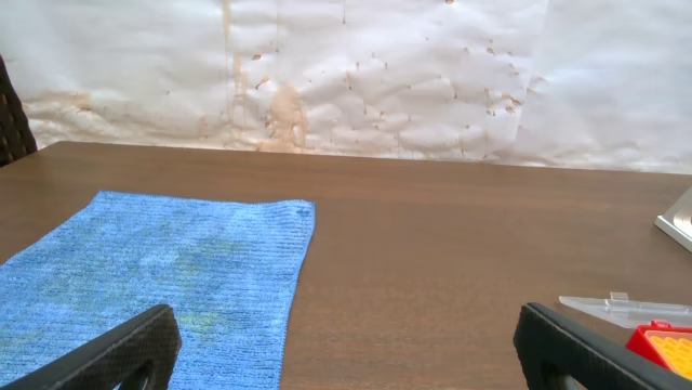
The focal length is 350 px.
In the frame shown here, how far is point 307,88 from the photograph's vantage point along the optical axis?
57.9cm

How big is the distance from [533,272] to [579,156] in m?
0.350

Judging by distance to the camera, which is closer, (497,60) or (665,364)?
(665,364)

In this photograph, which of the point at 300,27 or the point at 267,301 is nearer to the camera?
the point at 267,301

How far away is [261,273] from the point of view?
35.2cm

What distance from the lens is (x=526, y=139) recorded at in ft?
1.958

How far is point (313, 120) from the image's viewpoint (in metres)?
0.602

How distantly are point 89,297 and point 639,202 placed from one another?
0.705 m

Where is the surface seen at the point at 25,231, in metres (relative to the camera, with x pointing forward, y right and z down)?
(0.399, -0.360, 0.040)

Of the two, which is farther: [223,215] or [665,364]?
[223,215]

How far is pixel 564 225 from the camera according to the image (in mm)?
452

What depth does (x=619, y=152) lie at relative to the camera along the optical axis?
602 mm

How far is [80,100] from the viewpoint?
60.1cm

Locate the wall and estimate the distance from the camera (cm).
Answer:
(431, 76), 55.9 cm

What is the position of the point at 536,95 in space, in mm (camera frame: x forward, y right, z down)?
(565, 321, -163)

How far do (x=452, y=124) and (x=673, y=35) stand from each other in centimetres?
33.6

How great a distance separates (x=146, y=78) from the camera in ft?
1.902

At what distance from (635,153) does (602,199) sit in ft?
0.547
